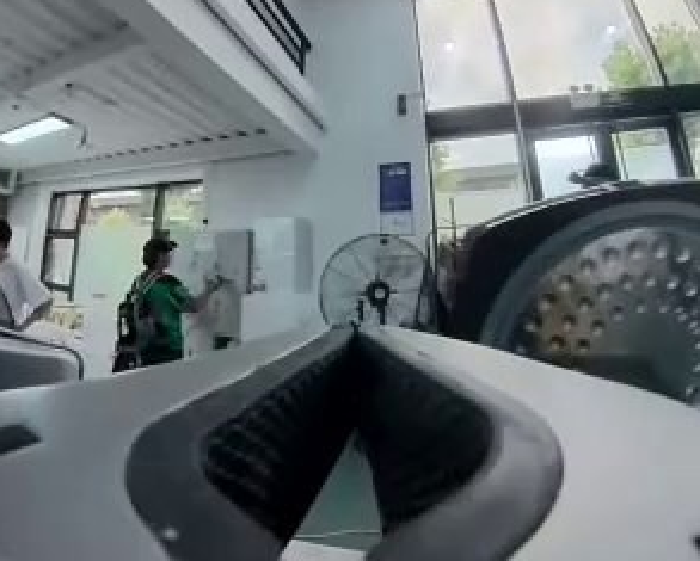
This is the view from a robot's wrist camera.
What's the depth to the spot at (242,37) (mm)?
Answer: 1857 mm
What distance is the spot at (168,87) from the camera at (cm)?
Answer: 241.0 cm
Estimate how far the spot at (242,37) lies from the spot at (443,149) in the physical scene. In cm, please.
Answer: 214.9 cm
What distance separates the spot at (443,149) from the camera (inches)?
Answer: 127.8 in
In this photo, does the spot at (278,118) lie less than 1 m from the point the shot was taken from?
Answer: No
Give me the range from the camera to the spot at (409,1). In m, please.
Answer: 3.075 m
